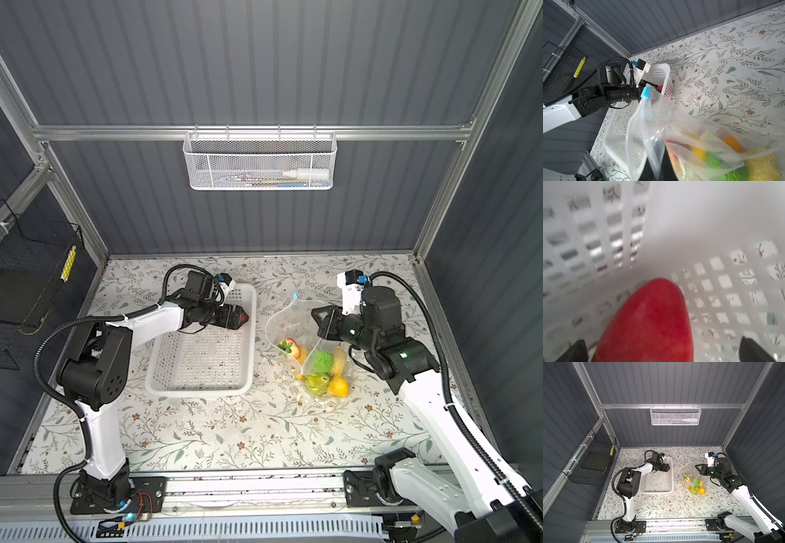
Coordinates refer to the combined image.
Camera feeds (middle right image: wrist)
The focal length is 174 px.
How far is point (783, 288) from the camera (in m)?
0.071
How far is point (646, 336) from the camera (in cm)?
8.8
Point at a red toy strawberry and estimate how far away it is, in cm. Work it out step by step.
Location: (643, 344)
Edge pixels: (599, 341), (692, 341)
Size in the image = 692 - 599 = 93 px
Real size: about 5.1 cm
Distance from the camera = focal length * real size / size in the image = 174 * 5.1 / 93 = 9.5 cm
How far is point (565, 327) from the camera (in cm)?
12.0
